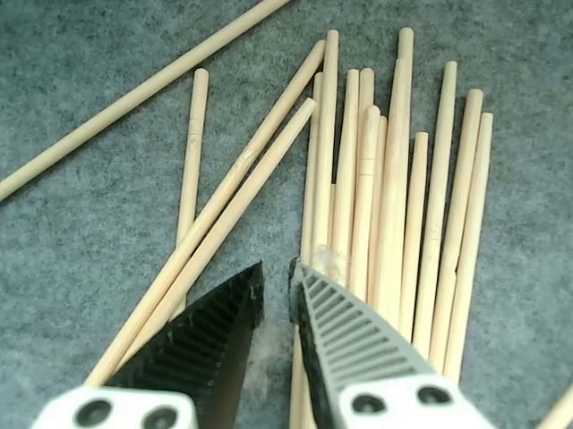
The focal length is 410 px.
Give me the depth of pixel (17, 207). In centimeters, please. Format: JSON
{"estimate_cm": 14.3}
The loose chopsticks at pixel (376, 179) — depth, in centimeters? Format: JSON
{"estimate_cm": 14.0}
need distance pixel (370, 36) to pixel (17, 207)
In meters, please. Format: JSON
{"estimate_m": 0.140}
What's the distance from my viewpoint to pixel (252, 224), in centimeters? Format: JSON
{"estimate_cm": 14.4}
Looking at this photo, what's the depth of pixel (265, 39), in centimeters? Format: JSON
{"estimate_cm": 15.0}
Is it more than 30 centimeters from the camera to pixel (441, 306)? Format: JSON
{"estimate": false}
